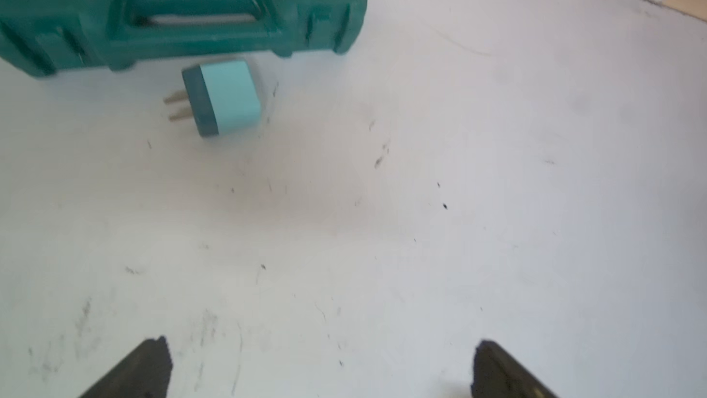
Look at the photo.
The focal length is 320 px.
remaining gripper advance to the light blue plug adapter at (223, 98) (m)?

~0.150 m

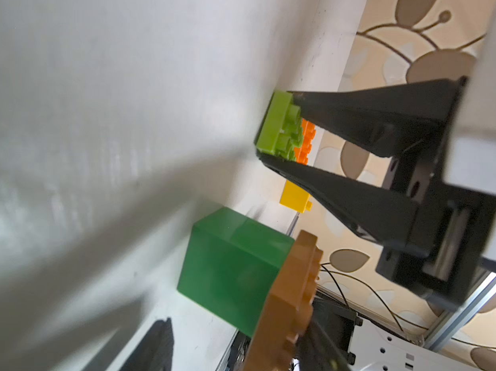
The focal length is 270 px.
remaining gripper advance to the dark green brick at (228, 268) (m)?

~0.017 m

